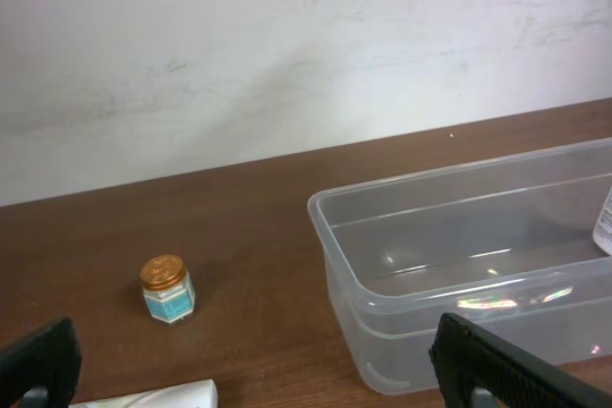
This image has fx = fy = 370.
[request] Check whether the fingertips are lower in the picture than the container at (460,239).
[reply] yes
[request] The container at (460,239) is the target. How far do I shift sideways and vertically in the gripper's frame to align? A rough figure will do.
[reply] 186 millimetres right, 105 millimetres down
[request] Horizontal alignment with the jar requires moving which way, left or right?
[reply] left
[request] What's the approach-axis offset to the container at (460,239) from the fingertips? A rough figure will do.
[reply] about 219 millimetres
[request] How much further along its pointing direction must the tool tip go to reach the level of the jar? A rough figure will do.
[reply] about 179 millimetres
